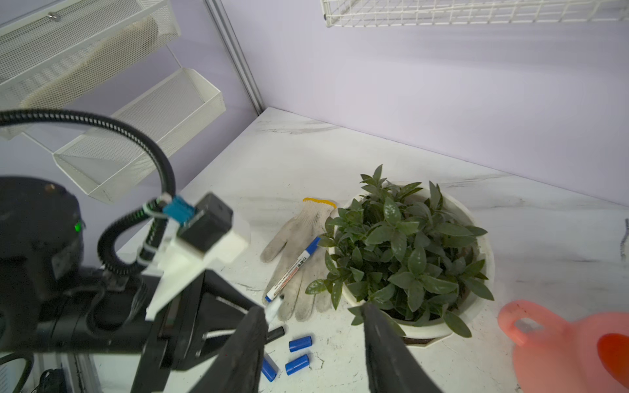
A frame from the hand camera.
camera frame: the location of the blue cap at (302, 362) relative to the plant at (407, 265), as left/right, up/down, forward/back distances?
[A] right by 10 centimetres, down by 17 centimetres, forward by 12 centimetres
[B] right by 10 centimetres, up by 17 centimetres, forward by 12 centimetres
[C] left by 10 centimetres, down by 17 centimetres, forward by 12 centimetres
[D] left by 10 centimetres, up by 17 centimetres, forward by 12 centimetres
[C]
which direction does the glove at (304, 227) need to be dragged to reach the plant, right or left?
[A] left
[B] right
[B]
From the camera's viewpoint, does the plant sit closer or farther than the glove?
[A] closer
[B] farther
[A]
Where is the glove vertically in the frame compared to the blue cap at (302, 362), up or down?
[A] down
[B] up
[B]
